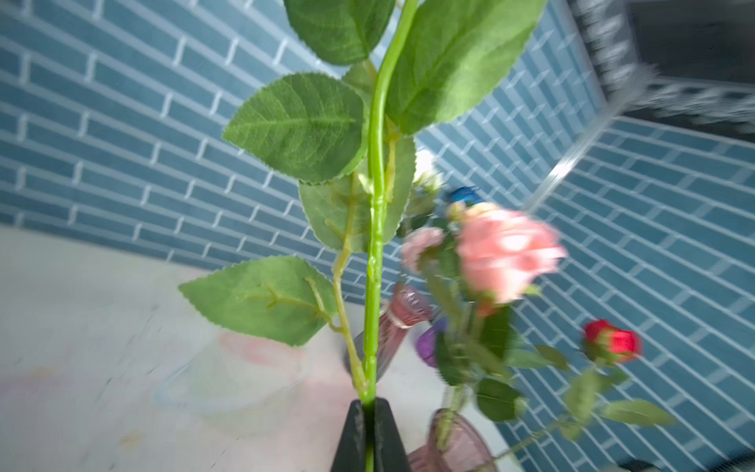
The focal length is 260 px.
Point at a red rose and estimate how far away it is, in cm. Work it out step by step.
Position in the image: (614, 345)
Edges: (610, 362), (613, 326)
Size in the image = √((613 - 610)² + (362 - 326)²) = 36 px
Real size ≈ 4.7 cm
Depth = focal length × real size / size in the image = 260 × 4.7 / 36 = 33.9 cm
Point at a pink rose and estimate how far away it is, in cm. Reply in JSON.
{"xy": [509, 249], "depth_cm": 15.8}
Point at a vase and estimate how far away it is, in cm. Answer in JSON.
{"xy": [465, 456], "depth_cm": 34.7}
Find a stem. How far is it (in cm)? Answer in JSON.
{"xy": [368, 361], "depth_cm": 9.0}
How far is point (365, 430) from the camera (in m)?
0.079
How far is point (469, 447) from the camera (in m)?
0.353
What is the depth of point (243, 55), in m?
0.431
